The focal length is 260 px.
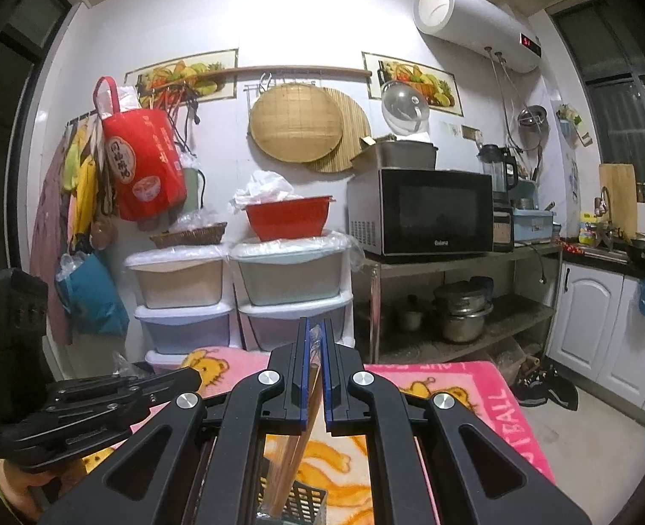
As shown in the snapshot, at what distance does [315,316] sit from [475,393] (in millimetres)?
493

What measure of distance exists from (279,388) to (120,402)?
105 mm

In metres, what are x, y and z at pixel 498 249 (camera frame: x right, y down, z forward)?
(0.699, -0.049, 0.866)

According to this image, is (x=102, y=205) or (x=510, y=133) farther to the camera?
(x=510, y=133)

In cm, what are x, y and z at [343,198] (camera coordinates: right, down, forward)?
(9.1, -26.6, 107.0)

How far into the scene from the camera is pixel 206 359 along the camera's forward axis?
2.053 ft

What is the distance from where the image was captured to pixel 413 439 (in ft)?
0.173

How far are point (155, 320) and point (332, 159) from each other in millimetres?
883

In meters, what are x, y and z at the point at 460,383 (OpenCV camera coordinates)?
(0.312, 0.269, 0.481)

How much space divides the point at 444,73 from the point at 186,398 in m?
1.681

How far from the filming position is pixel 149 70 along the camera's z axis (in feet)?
2.546

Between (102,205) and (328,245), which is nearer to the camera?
(328,245)

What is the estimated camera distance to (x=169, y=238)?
69.1cm

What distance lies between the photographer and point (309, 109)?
94.7 centimetres

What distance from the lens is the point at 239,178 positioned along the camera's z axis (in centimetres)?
97.3

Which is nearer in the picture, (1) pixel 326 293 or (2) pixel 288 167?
(1) pixel 326 293

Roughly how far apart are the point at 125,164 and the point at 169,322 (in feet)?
1.747

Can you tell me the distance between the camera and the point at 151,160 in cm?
67.5

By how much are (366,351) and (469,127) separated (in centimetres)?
129.1

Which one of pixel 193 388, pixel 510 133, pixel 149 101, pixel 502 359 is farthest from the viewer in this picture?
pixel 510 133

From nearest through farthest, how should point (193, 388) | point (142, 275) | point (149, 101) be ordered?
point (193, 388)
point (142, 275)
point (149, 101)

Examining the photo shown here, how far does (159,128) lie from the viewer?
0.711 metres

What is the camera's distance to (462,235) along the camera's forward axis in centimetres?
73.4
